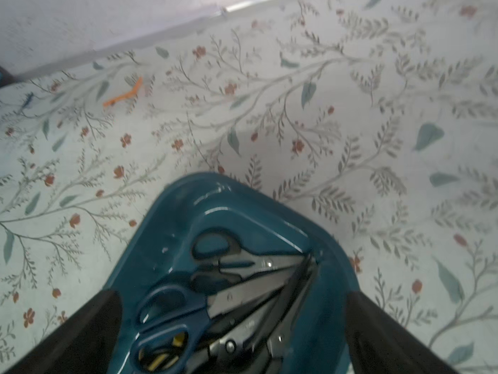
Up/down to aim the gripper at the steel-shanked scissors at (188, 319) (camera frame): Down.
the steel-shanked scissors at (188, 319) horizontal side vs hand: Left.
the steel-shanked scissors at (188, 319) approach depth from fingertips: 0.068 meters.
